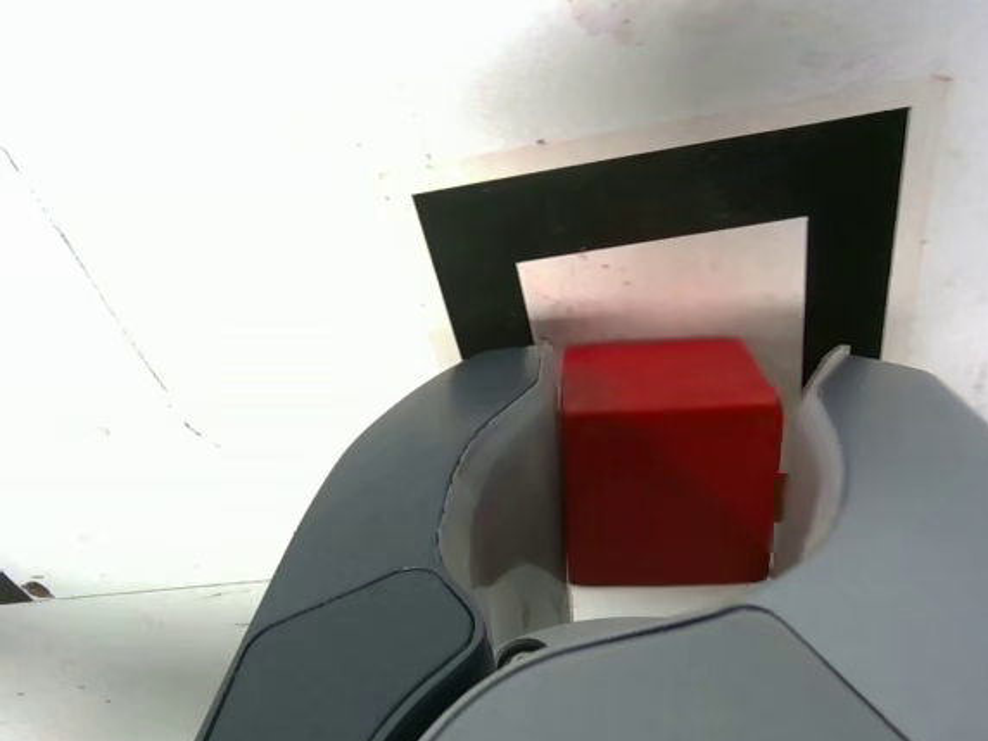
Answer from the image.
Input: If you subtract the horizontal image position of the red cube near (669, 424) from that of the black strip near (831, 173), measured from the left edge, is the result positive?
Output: yes
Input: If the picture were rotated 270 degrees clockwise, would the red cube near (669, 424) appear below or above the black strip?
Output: below
